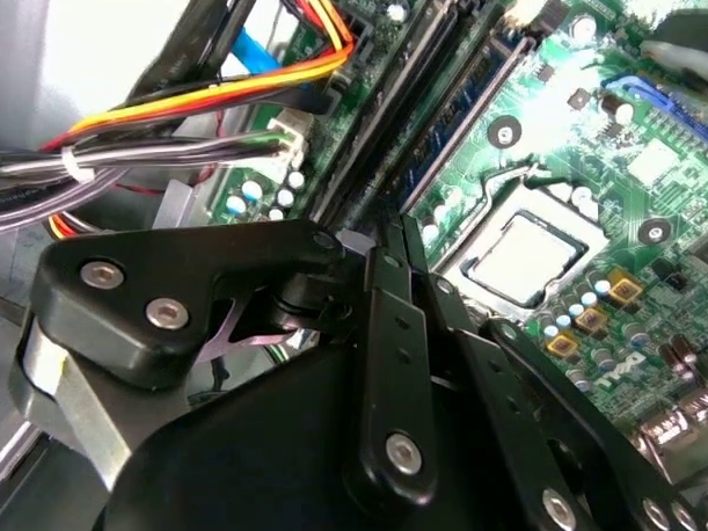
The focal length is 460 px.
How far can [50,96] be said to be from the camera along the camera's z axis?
0.190 m

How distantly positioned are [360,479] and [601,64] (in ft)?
0.502

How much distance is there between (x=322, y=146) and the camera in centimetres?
17.2

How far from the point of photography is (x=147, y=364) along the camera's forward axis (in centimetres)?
7.0

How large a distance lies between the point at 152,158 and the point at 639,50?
154 mm

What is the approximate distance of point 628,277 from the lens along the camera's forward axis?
0.188 meters

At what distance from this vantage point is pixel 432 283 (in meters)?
0.130

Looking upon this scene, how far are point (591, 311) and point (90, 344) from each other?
19.0cm

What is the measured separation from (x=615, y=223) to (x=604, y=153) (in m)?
0.031

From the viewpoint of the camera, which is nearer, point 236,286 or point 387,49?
point 236,286

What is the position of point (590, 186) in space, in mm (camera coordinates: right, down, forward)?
(90, -30, 173)

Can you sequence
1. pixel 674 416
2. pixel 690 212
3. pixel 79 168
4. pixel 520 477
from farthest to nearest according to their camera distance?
pixel 674 416, pixel 690 212, pixel 79 168, pixel 520 477

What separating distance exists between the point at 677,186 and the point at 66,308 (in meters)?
0.196

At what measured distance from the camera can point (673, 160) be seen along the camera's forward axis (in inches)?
6.45

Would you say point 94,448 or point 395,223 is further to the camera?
point 395,223

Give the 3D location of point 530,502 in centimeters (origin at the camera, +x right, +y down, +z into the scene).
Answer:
(2.5, 3.4, 6.6)

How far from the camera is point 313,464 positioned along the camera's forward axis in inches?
2.56

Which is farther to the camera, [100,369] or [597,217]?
[597,217]

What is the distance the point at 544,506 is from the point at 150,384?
62mm

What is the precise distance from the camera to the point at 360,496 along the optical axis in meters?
0.062

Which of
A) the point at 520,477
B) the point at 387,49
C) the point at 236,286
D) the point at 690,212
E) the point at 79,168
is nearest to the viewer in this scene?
the point at 520,477

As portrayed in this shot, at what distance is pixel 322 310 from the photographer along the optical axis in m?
0.116

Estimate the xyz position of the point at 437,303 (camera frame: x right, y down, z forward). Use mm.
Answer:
(22, 10, 121)
